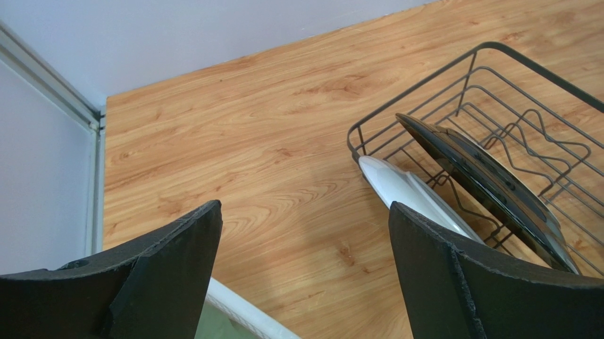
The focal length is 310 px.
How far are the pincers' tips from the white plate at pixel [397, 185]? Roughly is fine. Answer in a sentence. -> It's 0.14 m.
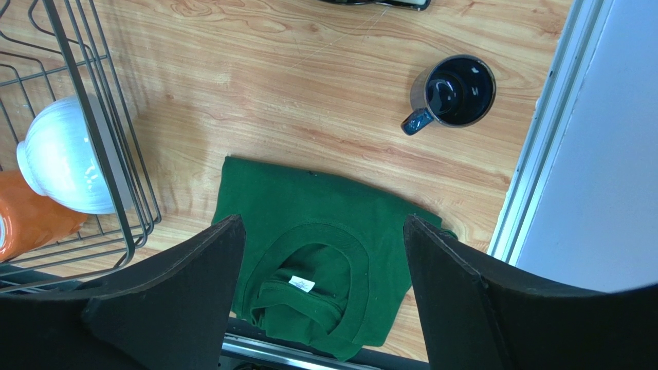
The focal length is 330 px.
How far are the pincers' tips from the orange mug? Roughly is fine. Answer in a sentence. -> It's 0.33 m.
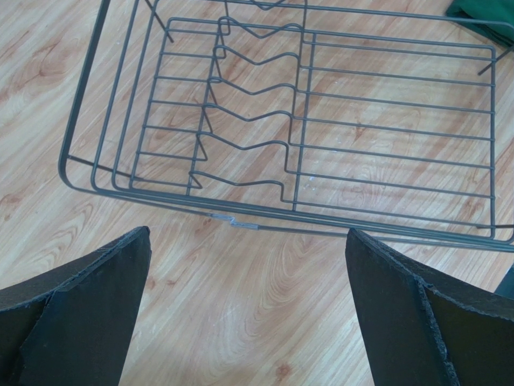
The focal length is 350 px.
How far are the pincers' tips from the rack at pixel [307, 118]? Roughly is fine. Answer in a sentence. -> It's 0.27 m.
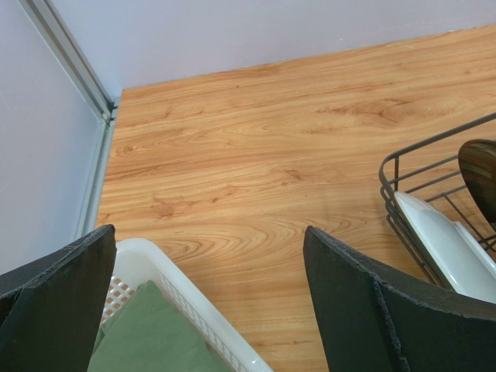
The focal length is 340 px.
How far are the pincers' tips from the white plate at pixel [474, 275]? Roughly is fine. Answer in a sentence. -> It's 0.17 m.
